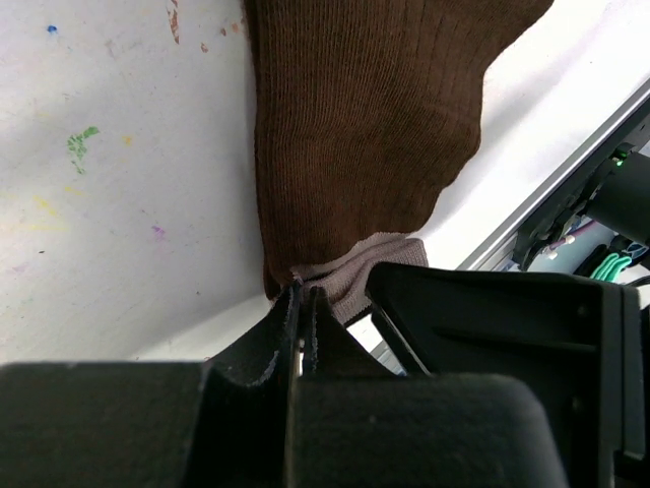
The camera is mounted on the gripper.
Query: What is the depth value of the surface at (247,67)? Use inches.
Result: Approximately 3.7 in.
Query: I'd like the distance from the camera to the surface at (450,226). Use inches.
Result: Approximately 8.9 in.
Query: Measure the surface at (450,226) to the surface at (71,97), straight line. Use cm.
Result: Approximately 19.3 cm.
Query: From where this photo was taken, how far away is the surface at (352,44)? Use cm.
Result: Approximately 10.7 cm.
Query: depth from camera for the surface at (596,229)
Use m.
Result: Approximately 0.565 m.
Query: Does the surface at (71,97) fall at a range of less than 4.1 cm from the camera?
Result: No.
